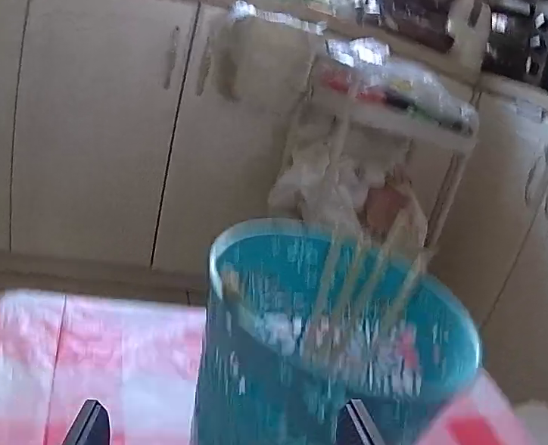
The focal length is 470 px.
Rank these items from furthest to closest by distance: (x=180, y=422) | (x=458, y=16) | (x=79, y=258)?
(x=458, y=16) > (x=79, y=258) > (x=180, y=422)

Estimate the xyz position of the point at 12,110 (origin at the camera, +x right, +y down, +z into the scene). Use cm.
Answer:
(-57.6, -27.2, 91.5)

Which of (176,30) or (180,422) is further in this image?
(176,30)

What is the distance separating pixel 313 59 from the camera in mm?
892

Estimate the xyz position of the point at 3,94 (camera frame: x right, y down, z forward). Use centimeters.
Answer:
(-59.0, -31.0, 89.4)

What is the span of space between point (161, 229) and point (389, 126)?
1.969 feet

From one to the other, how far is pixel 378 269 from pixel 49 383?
0.24 metres

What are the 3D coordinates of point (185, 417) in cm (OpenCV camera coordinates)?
(-6.1, 13.8, 30.7)

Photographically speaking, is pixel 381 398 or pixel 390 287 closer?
pixel 381 398

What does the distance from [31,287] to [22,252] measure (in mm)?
96

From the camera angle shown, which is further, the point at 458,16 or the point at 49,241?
the point at 458,16

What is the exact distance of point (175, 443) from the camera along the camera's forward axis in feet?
0.92

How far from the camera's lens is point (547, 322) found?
33.47 inches

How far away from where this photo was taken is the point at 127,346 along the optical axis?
0.36 metres

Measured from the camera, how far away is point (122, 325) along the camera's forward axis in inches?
14.99

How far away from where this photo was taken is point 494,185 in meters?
1.06

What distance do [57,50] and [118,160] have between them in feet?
0.97

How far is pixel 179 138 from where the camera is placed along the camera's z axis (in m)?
1.04

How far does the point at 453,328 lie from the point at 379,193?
0.90m

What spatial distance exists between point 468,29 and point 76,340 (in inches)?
52.01

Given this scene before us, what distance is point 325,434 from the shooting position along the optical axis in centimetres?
16.0

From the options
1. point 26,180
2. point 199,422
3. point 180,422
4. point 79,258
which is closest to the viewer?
point 199,422

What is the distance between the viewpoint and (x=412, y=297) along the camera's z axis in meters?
0.24
